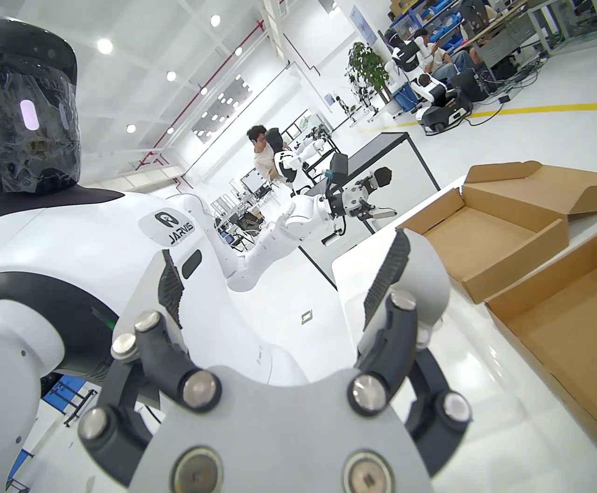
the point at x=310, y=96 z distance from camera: 5.2 m
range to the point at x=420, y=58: 3.0 m
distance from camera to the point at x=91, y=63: 3.0 m
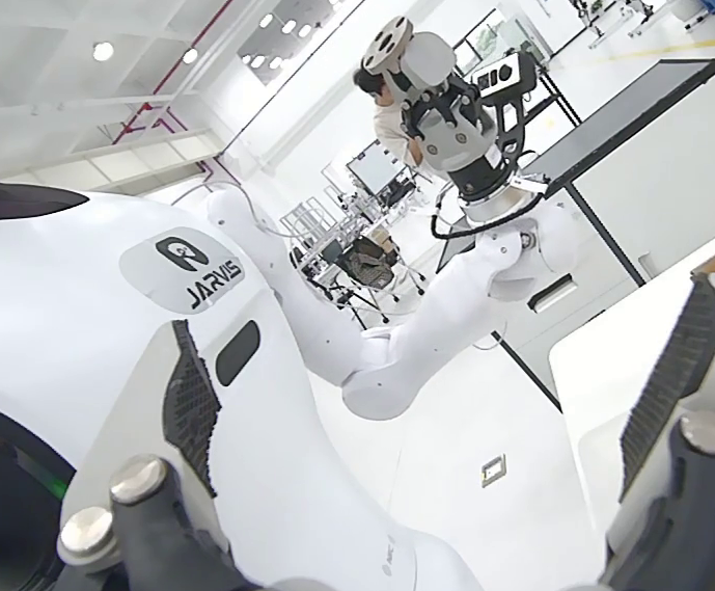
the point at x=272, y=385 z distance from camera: 0.4 m
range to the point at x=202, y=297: 0.4 m
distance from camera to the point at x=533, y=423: 2.0 m
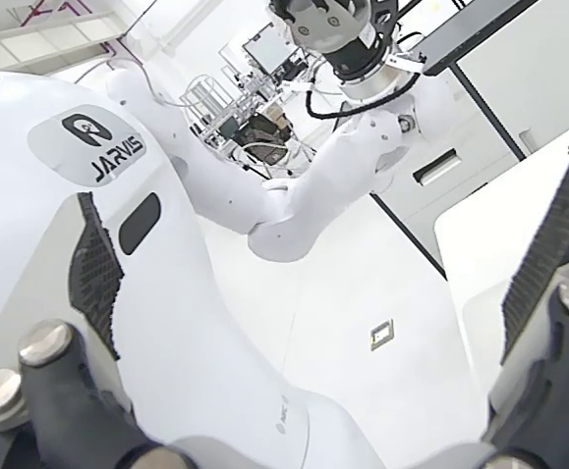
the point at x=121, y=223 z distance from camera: 0.3 m
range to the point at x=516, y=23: 1.0 m
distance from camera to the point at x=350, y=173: 0.5 m
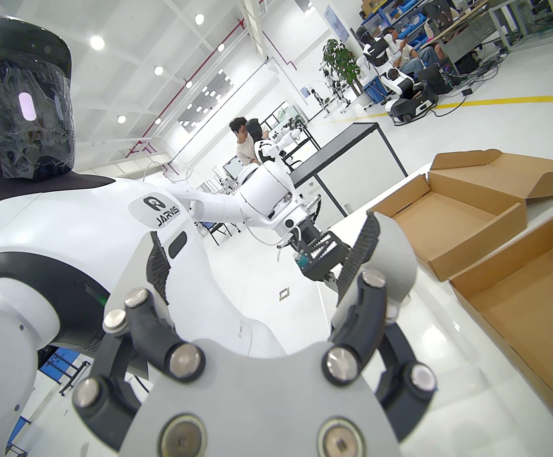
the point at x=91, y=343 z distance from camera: 0.3 m
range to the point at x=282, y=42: 4.7 m
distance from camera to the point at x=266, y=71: 5.1 m
